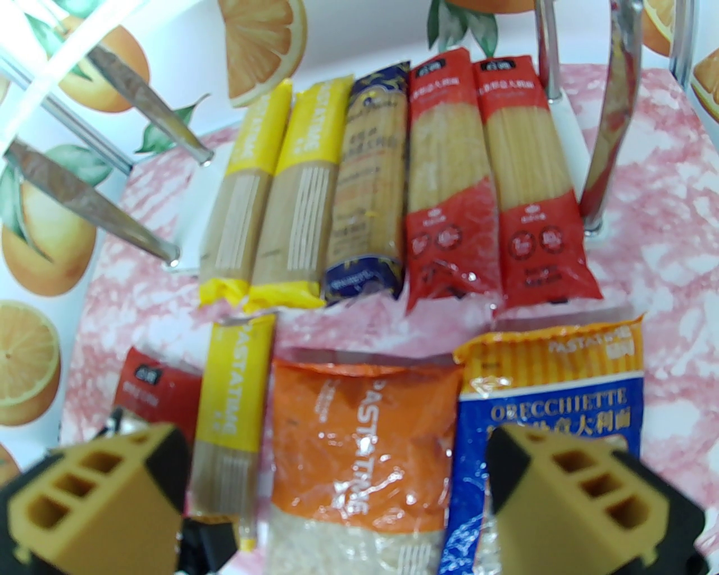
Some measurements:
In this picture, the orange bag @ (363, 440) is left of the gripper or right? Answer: Right.
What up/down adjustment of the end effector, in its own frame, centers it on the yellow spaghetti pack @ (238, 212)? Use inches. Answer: 1.2in down.
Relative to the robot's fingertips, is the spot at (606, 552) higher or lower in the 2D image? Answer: Lower.
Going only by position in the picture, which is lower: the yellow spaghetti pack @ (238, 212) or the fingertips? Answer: The fingertips.
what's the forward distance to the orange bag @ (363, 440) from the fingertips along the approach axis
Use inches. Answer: 5.1in.
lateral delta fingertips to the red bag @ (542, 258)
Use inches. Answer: 5.4in right.
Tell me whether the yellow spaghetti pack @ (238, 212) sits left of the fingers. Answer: Yes.
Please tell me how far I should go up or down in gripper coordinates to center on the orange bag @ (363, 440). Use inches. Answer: 6.4in down.
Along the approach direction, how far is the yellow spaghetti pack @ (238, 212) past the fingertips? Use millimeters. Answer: 296mm.
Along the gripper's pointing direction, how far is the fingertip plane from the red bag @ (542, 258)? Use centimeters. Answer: 14.7cm.
